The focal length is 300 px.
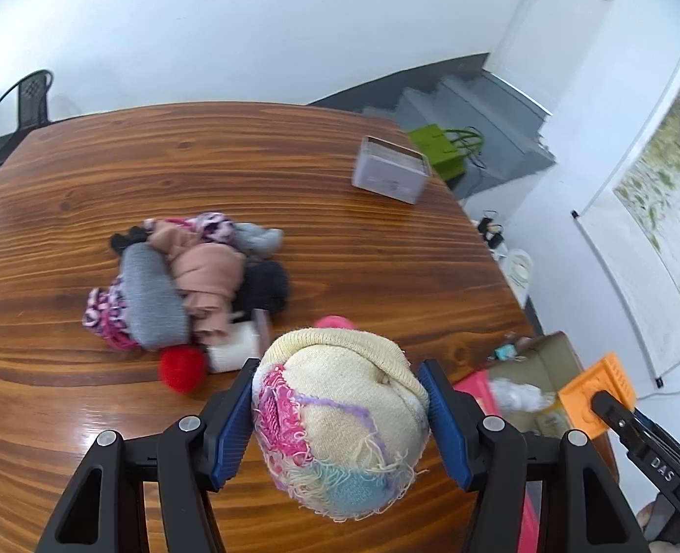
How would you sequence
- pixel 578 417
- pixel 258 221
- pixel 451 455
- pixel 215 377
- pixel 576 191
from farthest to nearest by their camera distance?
pixel 576 191 → pixel 258 221 → pixel 215 377 → pixel 578 417 → pixel 451 455

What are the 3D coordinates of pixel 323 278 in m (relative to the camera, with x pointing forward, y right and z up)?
(0.331, -0.018, -0.002)

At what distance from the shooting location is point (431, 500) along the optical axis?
20.8 centimetres

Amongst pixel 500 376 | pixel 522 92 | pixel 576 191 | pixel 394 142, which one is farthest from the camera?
pixel 522 92

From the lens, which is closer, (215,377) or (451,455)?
(451,455)

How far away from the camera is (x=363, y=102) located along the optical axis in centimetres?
169.5

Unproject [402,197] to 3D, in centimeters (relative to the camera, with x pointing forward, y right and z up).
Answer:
(45.9, 9.8, 12.5)

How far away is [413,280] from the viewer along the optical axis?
0.37 metres

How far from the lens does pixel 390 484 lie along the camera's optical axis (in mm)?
71

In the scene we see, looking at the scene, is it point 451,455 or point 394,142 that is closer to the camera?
point 451,455

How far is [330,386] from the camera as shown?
8.3 centimetres

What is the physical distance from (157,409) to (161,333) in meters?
0.07

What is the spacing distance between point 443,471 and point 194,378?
0.770 ft

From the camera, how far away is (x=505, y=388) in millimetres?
254

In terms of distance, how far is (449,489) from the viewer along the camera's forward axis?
21.7cm

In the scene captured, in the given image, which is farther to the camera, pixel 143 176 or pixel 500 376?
pixel 143 176

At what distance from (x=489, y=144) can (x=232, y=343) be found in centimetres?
147.8

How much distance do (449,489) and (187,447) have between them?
261 mm

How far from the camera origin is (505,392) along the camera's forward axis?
252mm

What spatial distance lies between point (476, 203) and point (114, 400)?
1.43m

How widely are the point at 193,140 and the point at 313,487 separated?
1.754 feet

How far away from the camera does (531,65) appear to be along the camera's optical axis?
1134 millimetres

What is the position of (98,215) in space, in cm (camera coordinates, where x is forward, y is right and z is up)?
(30.0, -32.0, 8.3)
